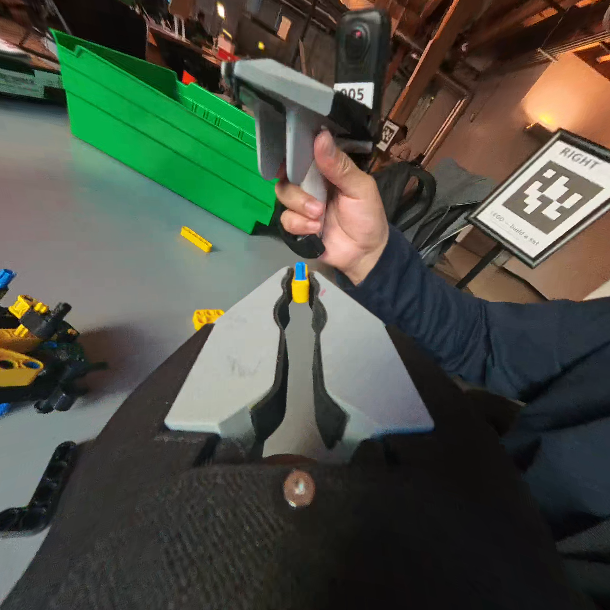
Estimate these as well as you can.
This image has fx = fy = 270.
If I'm looking through this camera, how far away is pixel (399, 305)? Report lengths in millimetres.
Roughly 319 mm.
what is the distance from camera to pixel (607, 65) minus the distance to pixel (18, 440)
Report lengths in millimetres.
Roughly 3751 mm.
For pixel (525, 447) and pixel (462, 4), whose distance to the camera is larger?
Pixel (462, 4).
Where along the depth axis is pixel (321, 408), counting from the camera? Report lengths in millimetres.
Roughly 77 mm.
Work out how far pixel (323, 437) is from the camera's viewpoint. Report lengths in millimetres.
Roughly 178 mm.
Compute the norm of the vector from pixel (323, 437) to pixel (399, 305). Report lengths in millimetres.
Roughly 192 mm.
Please determine how far apart pixel (525, 447) and pixel (18, 440) are. Report lengths in millimetres.
Roughly 372 mm.
Next, the distance between pixel (462, 4) and pixel (607, 65). Report lengths in millimetres.
Roughly 3185 mm.
